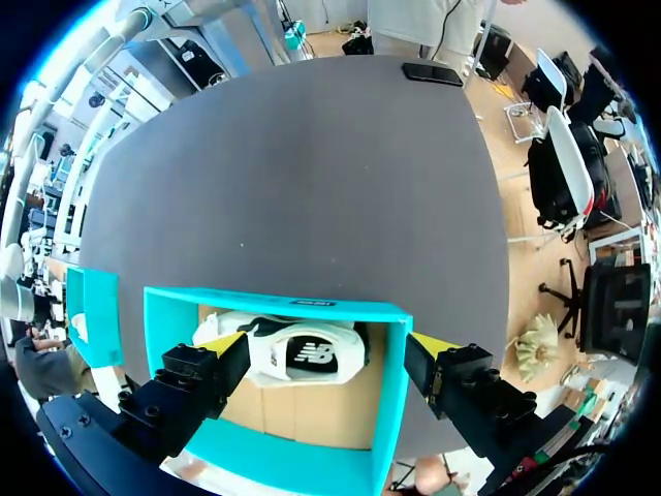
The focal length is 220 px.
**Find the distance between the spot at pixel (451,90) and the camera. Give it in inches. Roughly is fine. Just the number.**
14

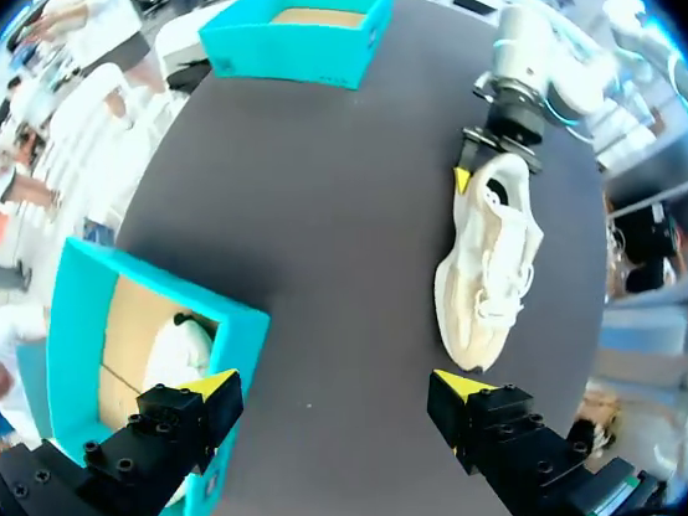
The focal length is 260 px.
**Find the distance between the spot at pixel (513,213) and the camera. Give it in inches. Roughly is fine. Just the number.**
10

